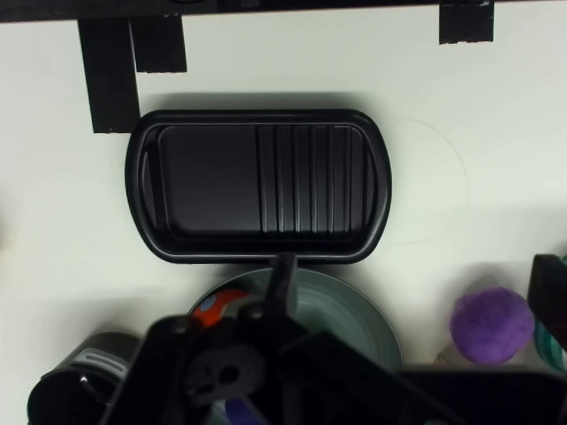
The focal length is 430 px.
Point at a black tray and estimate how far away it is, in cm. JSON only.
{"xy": [258, 183], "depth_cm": 44.5}
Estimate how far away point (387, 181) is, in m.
0.410
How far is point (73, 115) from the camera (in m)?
0.441
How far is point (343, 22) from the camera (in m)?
0.407
